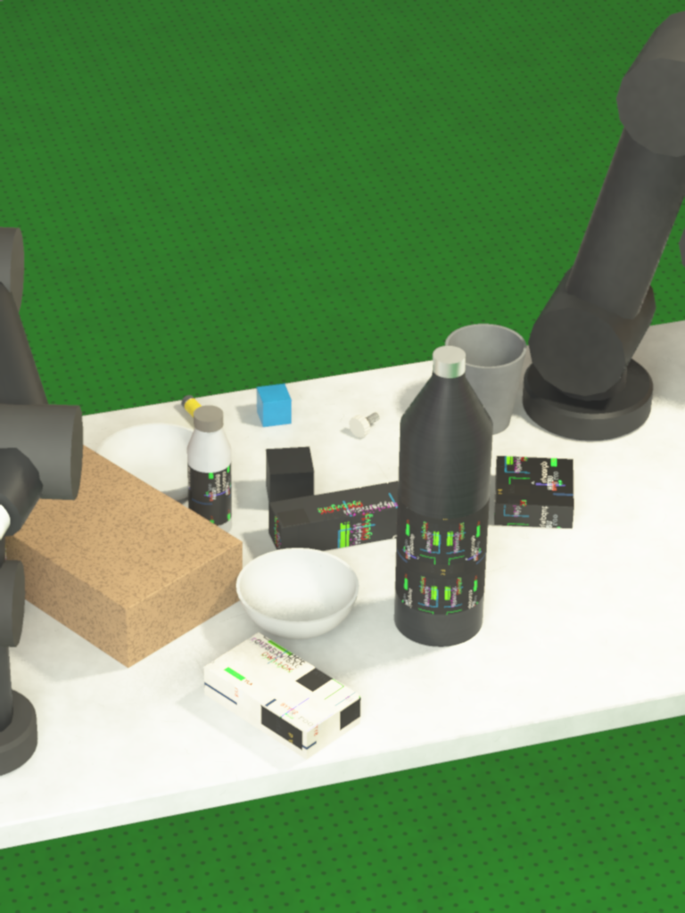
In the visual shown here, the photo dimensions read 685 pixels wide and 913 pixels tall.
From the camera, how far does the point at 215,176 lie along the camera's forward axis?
4.800 m

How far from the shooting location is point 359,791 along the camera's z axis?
3.538 m

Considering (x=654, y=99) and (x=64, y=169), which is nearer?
(x=654, y=99)

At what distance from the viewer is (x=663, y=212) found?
114.22 inches

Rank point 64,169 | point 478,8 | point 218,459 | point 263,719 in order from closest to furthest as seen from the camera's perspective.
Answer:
point 263,719
point 218,459
point 64,169
point 478,8

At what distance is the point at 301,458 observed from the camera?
293.5cm

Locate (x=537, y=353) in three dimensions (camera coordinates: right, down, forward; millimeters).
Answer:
(207, -110, 3018)

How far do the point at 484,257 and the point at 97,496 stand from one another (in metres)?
1.862

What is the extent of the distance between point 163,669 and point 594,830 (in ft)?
3.068

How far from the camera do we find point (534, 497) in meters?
2.914

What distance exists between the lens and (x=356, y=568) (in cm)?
285.9

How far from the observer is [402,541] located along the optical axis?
271.2 cm

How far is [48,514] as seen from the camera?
2804 millimetres

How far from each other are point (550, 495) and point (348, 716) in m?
0.402

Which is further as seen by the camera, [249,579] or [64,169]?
[64,169]

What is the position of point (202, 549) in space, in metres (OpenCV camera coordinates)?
(-0.136, 0.091, 2.761)

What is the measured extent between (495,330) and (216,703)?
0.597 metres
